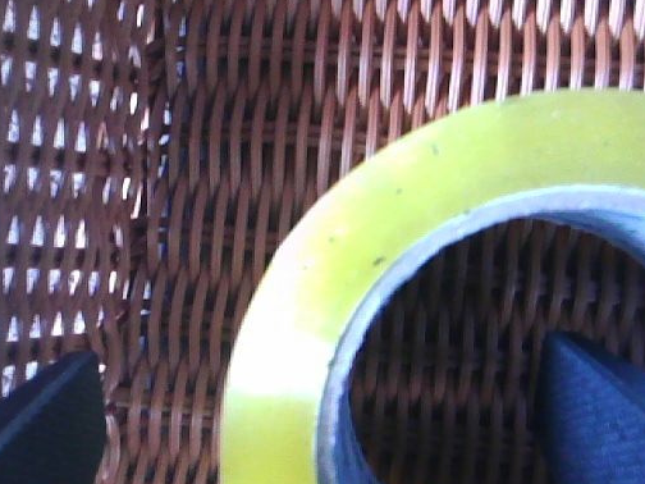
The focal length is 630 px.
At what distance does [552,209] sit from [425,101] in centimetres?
6.4

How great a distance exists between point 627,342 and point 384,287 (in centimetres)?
8.0

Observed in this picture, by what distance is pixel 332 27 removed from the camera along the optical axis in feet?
0.526

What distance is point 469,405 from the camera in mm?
157

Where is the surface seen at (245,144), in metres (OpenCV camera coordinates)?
(-0.020, -0.026, 0.164)

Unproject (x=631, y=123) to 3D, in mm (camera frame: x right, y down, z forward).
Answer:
(50, -19, 101)

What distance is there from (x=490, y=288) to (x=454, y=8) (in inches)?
2.79

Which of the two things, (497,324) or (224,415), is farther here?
(497,324)

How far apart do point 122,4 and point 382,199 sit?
99mm

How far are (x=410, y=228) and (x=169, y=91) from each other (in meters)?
0.091

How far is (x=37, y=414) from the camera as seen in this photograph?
8.4cm

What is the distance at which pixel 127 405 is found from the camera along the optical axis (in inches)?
6.59

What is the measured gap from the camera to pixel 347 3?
16.0 cm

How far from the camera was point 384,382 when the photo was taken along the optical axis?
16.0 cm

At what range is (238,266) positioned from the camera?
0.534 ft

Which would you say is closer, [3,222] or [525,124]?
[525,124]

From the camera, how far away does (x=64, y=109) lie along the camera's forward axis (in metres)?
0.150

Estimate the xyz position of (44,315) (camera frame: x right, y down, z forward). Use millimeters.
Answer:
(-65, 17, 151)

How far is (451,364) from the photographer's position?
158 mm

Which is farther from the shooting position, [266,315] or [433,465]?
[433,465]

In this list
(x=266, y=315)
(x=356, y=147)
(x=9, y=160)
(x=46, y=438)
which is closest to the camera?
(x=46, y=438)

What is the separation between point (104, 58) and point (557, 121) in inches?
4.41

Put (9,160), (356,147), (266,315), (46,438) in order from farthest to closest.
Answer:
1. (356,147)
2. (9,160)
3. (266,315)
4. (46,438)
